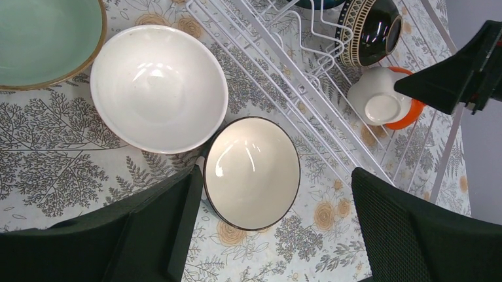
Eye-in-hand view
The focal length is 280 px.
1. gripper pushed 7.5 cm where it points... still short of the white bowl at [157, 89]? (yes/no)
yes
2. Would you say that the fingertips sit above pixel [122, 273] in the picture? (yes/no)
yes
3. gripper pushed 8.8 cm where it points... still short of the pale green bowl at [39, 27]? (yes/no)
yes
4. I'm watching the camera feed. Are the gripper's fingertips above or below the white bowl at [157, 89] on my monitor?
below
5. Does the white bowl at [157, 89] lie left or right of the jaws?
left
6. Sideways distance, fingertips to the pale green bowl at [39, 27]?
21.0 cm to the left
